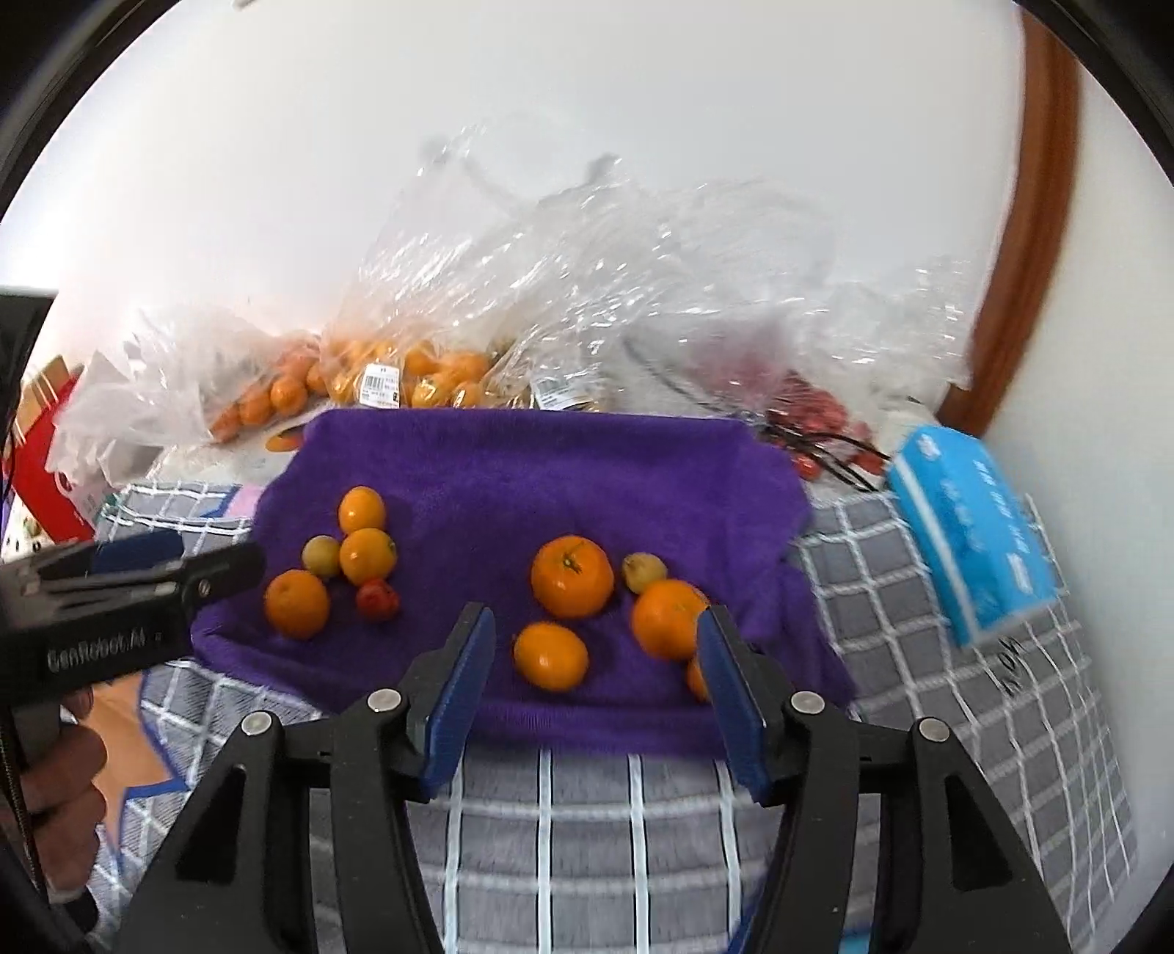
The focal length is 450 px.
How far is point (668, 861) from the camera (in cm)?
15.4
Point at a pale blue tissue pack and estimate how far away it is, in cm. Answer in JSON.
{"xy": [968, 527], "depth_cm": 21.7}
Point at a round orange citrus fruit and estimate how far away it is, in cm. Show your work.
Position in the image: (571, 577)
Opposite edges: (558, 537), (585, 618)
Span in pixels = √((585 - 558)² + (618 - 537)²) = 85 px
Actual span ≈ 4.4 cm
Depth = focal length · actual span / span in pixels = 450 · 4.4 / 85 = 23.3 cm
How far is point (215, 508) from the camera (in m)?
0.284
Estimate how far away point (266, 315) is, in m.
0.383
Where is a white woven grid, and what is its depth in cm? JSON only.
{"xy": [587, 829], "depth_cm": 16.7}
